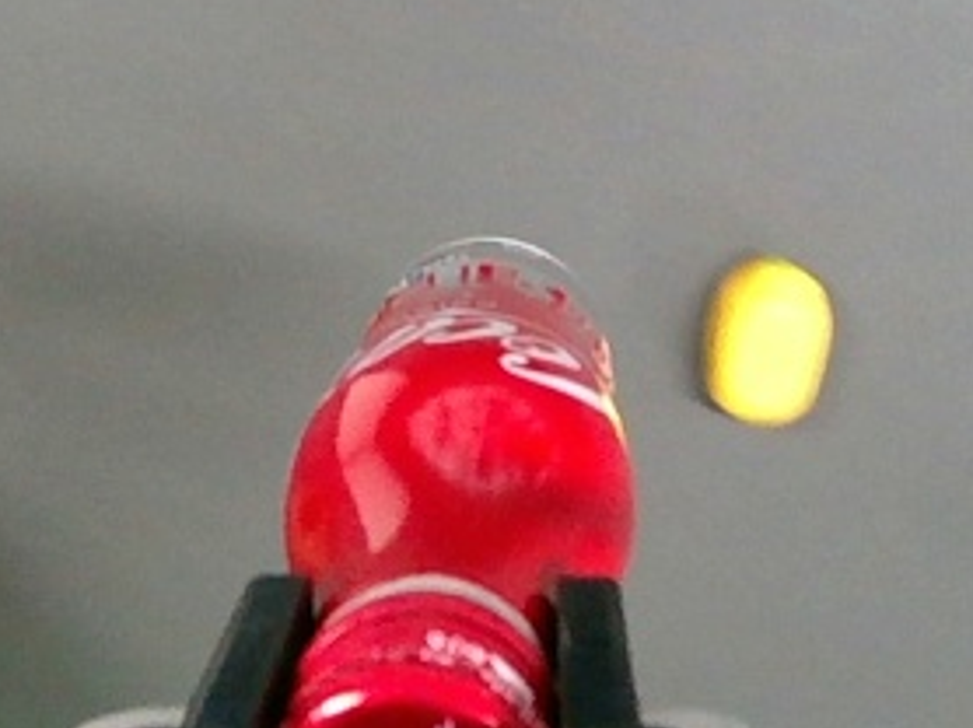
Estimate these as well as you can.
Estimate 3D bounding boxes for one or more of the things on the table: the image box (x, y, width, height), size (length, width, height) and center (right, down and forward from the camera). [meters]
- yellow oval object: [704, 256, 129, 171], [0.075, 0.058, 0.040], [0.134, -0.014, 0.653] m

